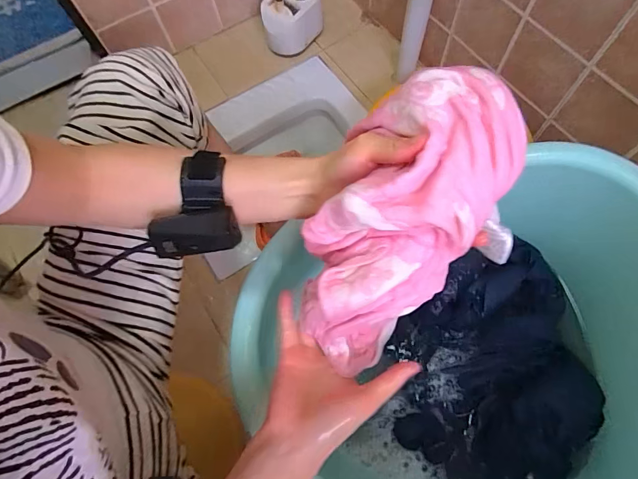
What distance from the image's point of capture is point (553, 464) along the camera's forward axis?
0.534 metres

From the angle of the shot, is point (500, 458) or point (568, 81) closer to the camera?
point (500, 458)

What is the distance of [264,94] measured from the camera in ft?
3.490

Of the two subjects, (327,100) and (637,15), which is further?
(327,100)

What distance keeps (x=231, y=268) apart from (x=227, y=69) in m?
0.649

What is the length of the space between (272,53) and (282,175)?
0.917m

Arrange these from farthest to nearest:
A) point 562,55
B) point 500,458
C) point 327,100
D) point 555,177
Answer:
point 327,100 → point 562,55 → point 500,458 → point 555,177

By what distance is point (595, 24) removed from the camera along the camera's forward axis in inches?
23.66

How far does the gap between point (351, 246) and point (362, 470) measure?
386 millimetres

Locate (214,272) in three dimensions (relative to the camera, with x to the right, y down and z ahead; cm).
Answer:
(-21.9, 6.5, 86.6)

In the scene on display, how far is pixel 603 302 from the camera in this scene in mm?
548

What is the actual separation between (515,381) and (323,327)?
0.373 metres

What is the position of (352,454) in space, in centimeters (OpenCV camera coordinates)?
(4.7, 28.7, 56.7)

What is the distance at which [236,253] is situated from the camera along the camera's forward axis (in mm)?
863

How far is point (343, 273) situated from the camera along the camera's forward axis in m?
0.301

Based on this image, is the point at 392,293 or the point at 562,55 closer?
the point at 392,293

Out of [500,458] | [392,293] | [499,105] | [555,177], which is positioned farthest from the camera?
[500,458]

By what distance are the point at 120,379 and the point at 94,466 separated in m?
0.142

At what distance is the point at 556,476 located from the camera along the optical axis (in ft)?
1.751

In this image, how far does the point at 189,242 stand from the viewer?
323mm

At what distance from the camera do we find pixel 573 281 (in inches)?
22.43

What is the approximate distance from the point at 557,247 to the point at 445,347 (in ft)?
0.720

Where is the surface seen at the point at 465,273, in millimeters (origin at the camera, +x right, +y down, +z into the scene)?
(217, 48, 588)
